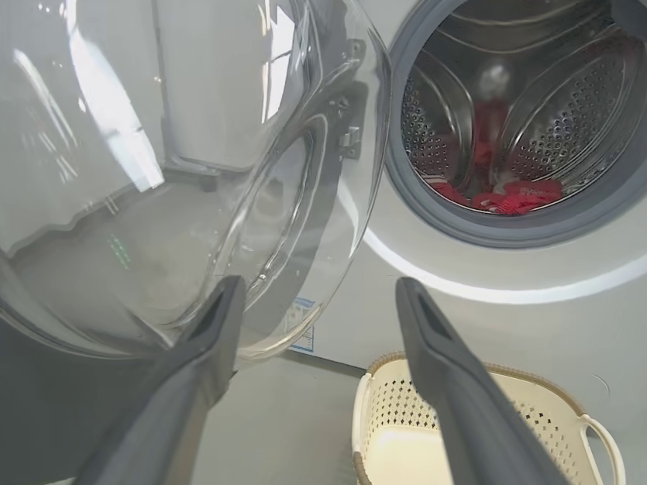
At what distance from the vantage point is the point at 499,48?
26.22 inches

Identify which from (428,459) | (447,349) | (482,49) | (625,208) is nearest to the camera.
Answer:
(447,349)

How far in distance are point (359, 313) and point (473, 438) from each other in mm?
518

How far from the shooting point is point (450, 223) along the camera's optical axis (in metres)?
0.487

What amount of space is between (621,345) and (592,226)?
0.585 feet

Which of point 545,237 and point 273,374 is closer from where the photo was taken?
point 545,237

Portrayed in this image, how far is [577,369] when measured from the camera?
0.510 meters

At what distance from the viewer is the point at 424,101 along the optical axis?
30.11 inches

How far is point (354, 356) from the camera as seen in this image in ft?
2.025

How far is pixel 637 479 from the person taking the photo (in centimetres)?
51.4

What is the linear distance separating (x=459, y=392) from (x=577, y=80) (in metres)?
0.758

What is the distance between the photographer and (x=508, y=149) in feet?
2.368

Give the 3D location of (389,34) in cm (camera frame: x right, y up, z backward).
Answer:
(7.2, 22.6, -41.0)

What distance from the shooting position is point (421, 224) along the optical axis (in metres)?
0.499

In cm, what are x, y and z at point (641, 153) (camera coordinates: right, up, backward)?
(34.3, 9.7, -39.4)

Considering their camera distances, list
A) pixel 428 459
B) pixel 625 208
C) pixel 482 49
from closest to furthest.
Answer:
pixel 625 208, pixel 428 459, pixel 482 49

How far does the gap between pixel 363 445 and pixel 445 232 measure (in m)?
0.276

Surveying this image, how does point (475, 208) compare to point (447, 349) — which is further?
point (475, 208)

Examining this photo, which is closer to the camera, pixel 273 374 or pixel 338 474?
pixel 338 474

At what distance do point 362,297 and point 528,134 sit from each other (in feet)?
1.530

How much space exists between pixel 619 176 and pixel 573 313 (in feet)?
0.581

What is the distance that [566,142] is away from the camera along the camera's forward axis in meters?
0.669

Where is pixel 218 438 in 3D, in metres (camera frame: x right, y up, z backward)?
(-0.151, -0.282, -0.530)
